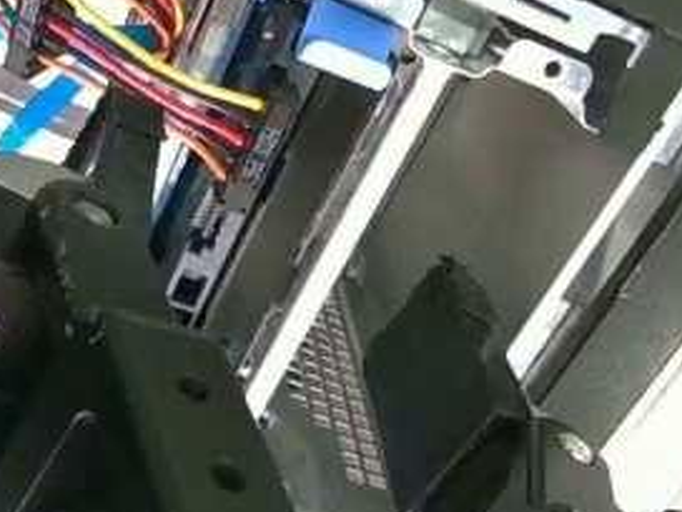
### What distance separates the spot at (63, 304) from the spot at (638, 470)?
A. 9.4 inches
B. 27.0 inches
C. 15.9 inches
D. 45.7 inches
C

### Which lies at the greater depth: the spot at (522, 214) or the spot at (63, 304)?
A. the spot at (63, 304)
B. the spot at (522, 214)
B

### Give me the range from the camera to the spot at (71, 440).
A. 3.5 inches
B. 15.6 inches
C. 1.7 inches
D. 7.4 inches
A

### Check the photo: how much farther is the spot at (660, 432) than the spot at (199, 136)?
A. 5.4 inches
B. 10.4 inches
B

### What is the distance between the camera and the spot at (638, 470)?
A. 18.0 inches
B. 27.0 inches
A

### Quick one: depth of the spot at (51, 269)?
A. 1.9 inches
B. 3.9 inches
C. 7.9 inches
B

